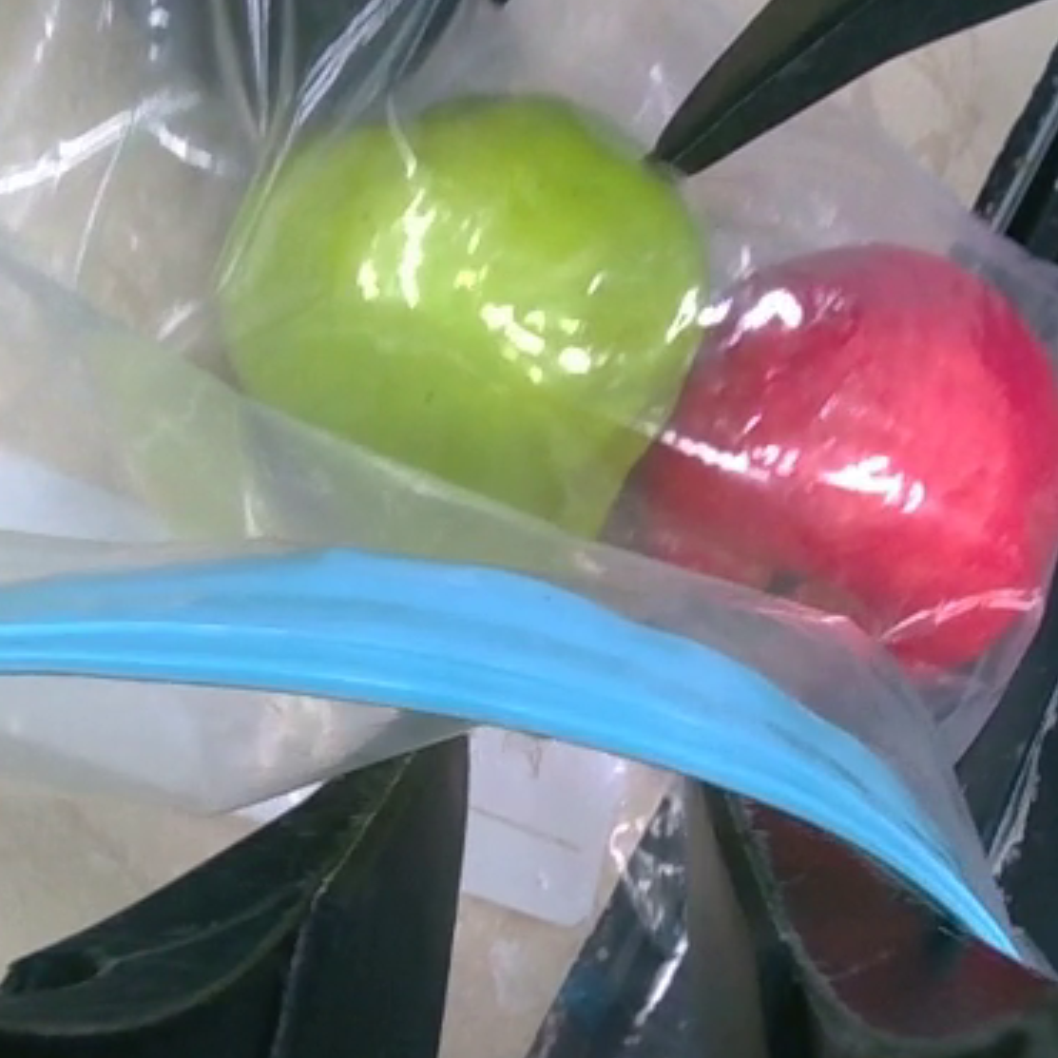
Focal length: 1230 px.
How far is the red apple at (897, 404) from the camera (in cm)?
19.7
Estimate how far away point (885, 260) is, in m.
0.195
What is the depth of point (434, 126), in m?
0.171
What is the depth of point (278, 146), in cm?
19.5
